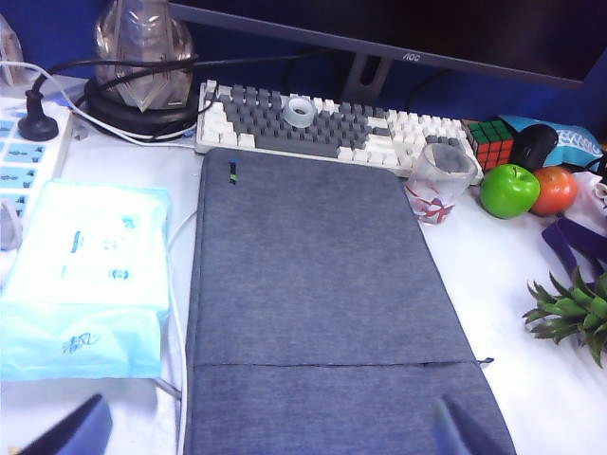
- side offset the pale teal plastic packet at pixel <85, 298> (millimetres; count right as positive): -166
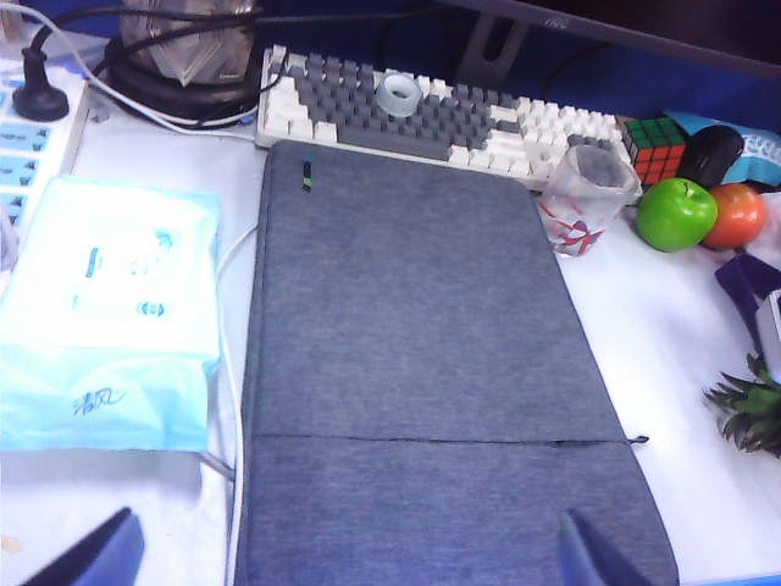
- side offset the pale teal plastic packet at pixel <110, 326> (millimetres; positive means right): -159
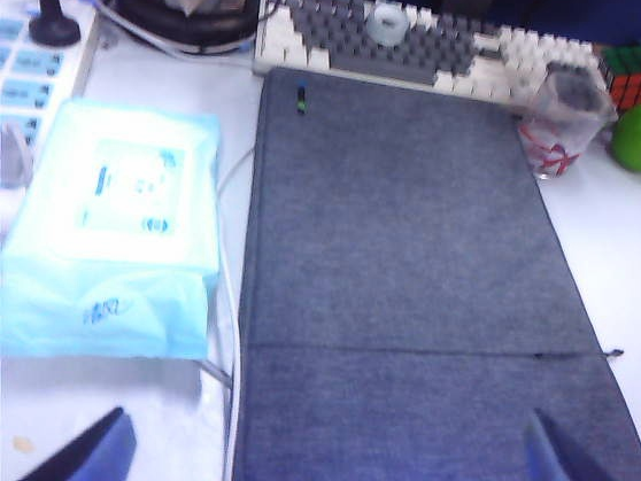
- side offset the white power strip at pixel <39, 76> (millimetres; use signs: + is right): -266
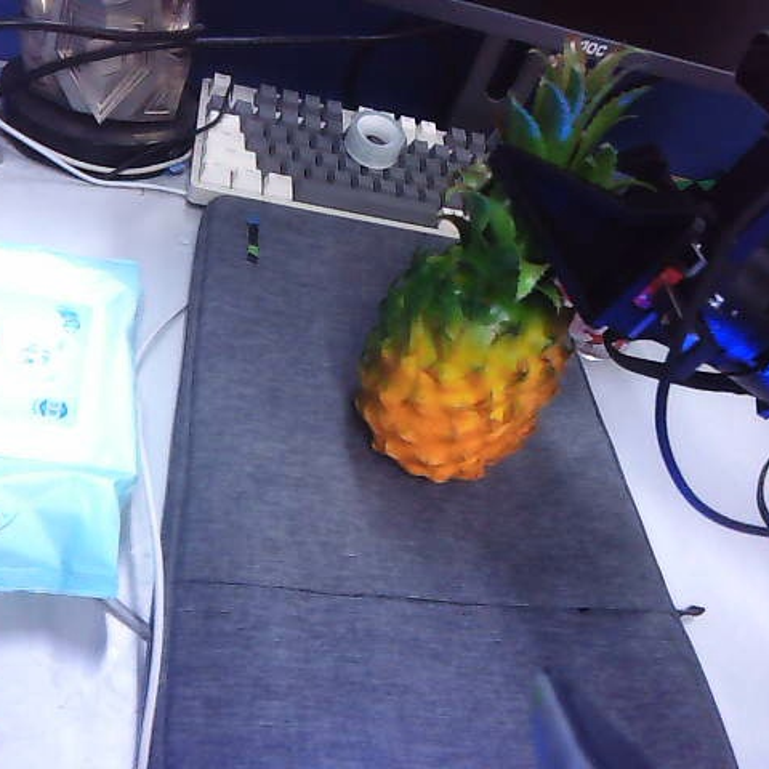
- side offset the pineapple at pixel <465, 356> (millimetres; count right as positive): +74
